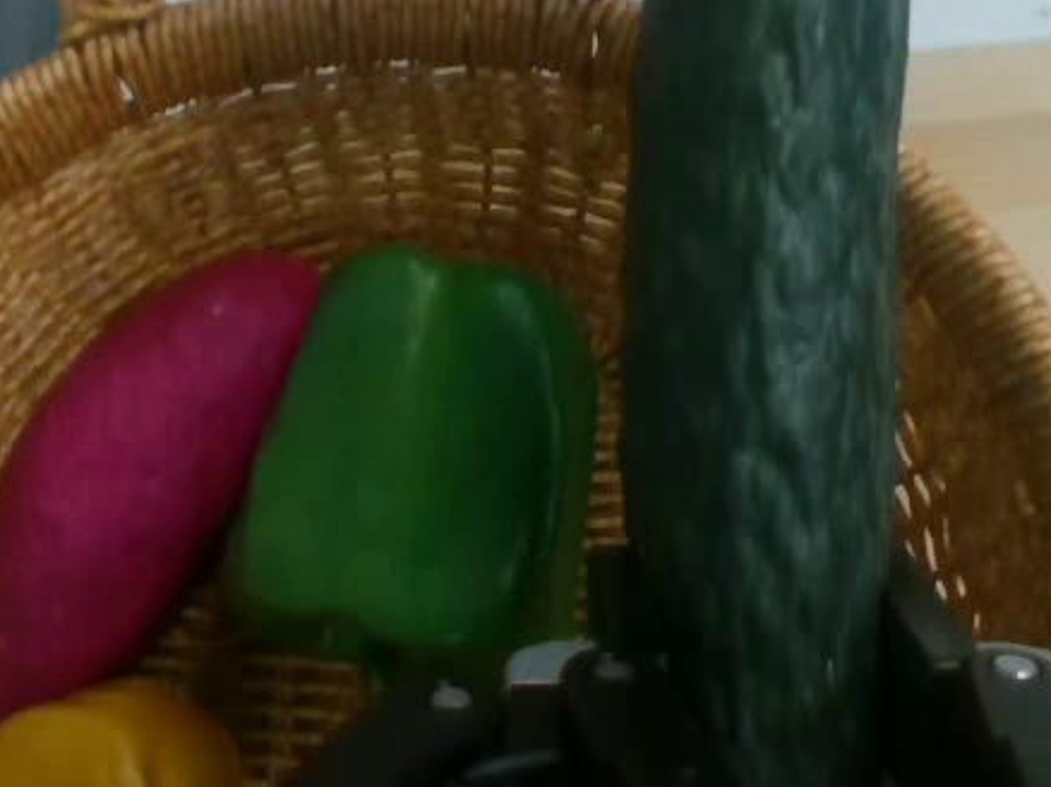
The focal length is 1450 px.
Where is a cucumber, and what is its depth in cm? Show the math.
Pixel: (769, 70)
Edge pixels: (629, 309), (898, 318)
Apparent size = sqrt((898 - 629)^2 + (318 - 309)^2) = 269 px
Physical size: about 3.0 cm
Depth = focal length * physical size / apparent size = 1450 * 3.0 / 269 = 16.2 cm
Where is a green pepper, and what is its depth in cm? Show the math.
Pixel: (411, 519)
Edge pixels: (387, 667), (463, 261)
Apparent size = sqrt((463 - 387)^2 + (667 - 261)^2) = 413 px
Physical size: about 7.5 cm
Depth = focal length * physical size / apparent size = 1450 * 7.5 / 413 = 26.3 cm
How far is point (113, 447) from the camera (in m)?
0.274
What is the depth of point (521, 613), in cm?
25.0
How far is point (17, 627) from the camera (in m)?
0.274
